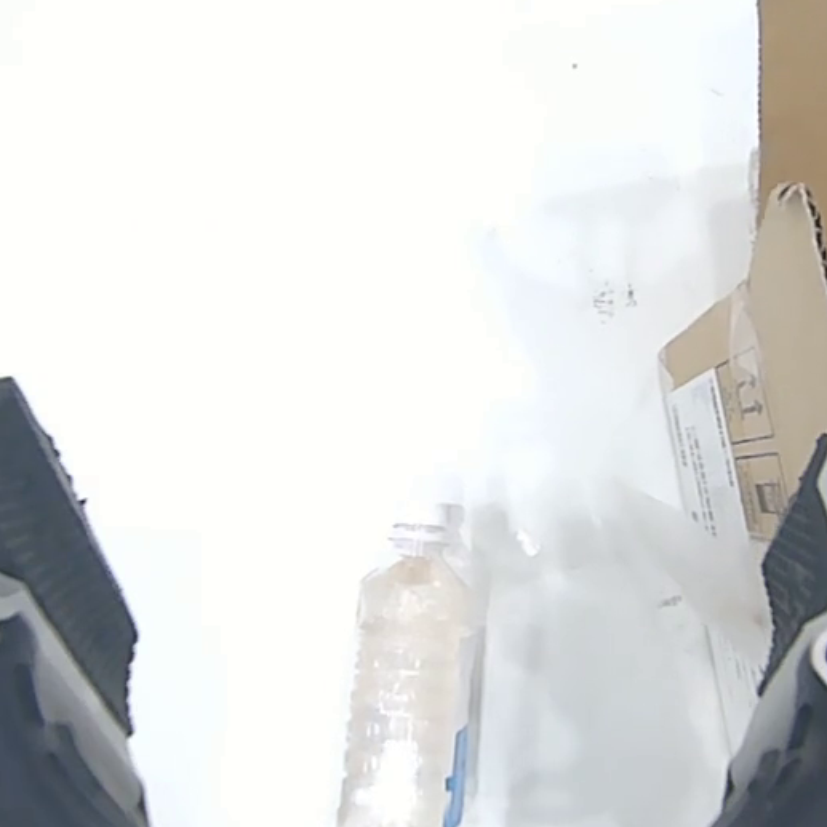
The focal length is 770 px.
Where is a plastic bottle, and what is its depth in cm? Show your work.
Pixel: (418, 618)
Edge pixels: (353, 690), (472, 700)
Apparent size = sqrt((472 - 353)**2 + (700 - 690)**2) = 119 px
True size ~ 6.3 cm
Distance = focal length * true size / apparent size = 770 * 6.3 / 119 = 40.8 cm
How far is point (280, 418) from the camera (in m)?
0.437
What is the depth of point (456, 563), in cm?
42.0
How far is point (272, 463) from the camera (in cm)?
43.3
